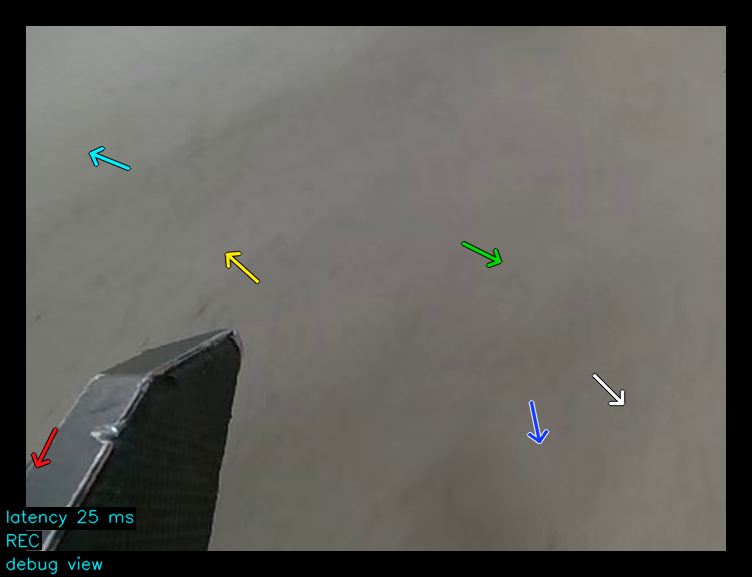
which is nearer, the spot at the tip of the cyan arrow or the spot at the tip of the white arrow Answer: spot at the tip of the white arrow
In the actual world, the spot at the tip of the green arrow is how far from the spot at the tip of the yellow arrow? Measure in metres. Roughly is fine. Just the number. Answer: 0.06
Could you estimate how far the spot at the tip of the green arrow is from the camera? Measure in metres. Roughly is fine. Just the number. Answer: 0.16
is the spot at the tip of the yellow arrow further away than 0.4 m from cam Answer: No
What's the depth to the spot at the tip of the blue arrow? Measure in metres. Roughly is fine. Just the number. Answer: 0.14
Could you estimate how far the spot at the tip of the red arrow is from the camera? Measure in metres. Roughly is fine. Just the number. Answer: 0.07
